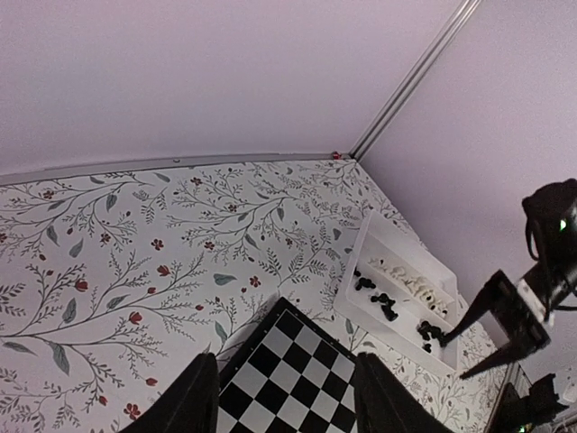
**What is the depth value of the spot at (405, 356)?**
44.8 cm

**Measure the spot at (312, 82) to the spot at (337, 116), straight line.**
16.2 cm

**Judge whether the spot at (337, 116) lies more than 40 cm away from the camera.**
Yes

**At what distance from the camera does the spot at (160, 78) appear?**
38.7 cm

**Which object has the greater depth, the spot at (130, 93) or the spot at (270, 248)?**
The spot at (270, 248)

